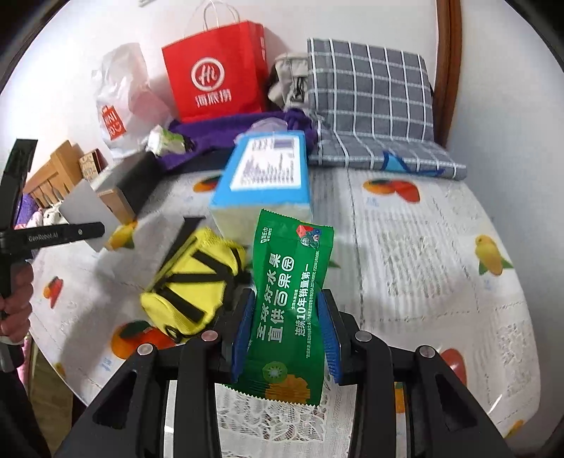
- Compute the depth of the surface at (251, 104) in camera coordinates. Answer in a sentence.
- The camera sees the surface at (251, 104) at a depth of 42.9 centimeters.
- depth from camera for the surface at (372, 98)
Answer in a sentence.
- Judging by eye, the surface at (372, 98) is 33.6 centimeters from the camera.
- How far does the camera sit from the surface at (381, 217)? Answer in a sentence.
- The range from the camera to the surface at (381, 217) is 23.1 centimeters.
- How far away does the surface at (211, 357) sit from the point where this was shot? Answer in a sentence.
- The surface at (211, 357) appears at a camera distance of 6.9 centimeters.
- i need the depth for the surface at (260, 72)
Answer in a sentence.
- Relative to the camera, the surface at (260, 72) sits at a depth of 39.5 centimeters.
